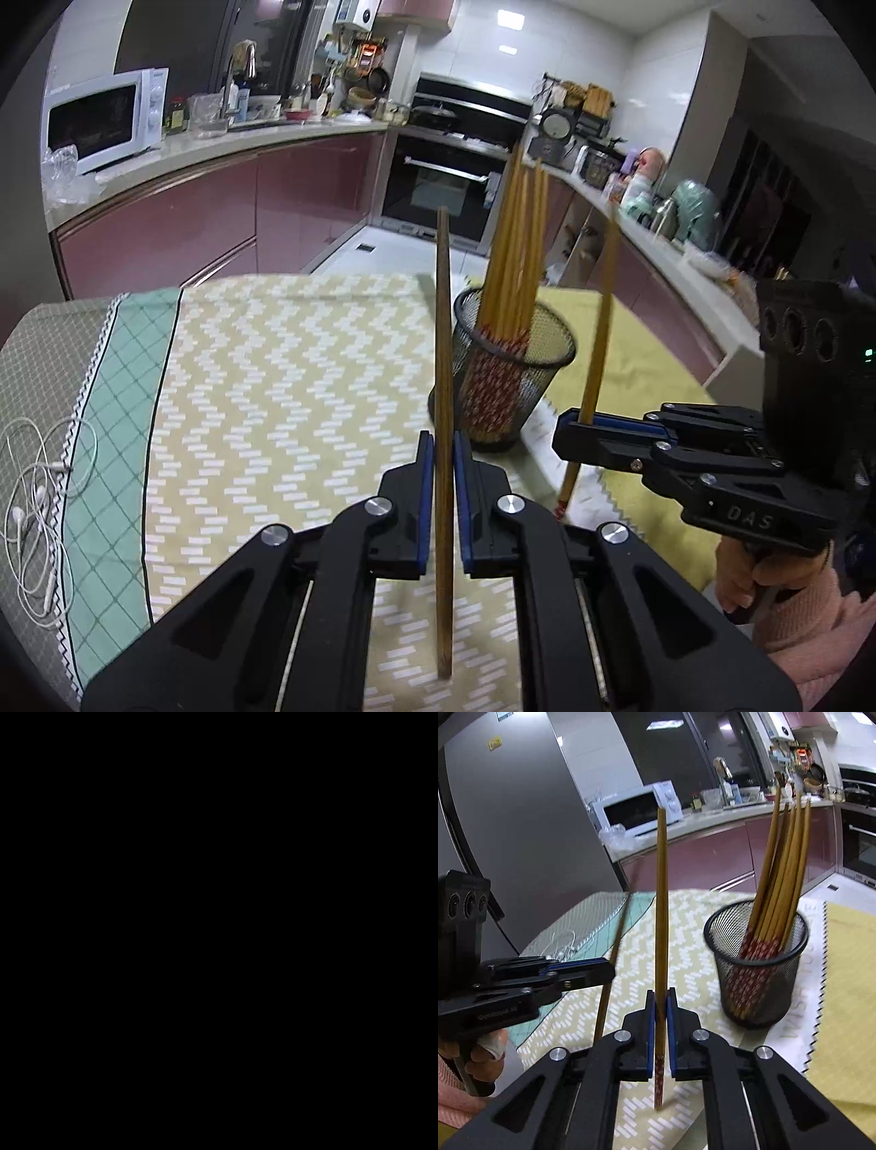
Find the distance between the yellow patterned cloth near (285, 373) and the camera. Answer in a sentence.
The distance from the camera to the yellow patterned cloth near (285, 373) is 0.26m.
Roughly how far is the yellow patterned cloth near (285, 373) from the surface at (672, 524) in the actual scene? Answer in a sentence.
As the crow flies, the yellow patterned cloth near (285, 373) to the surface at (672, 524) is 0.37m.
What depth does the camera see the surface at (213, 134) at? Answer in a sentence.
Relative to the camera, the surface at (213, 134) sits at a depth of 0.70m.
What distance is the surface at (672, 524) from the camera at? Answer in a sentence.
The distance between the lens and the surface at (672, 524) is 0.23m.
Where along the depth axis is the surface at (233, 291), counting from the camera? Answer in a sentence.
The surface at (233, 291) lies at roughly 0.30m from the camera.
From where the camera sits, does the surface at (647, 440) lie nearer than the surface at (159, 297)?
yes
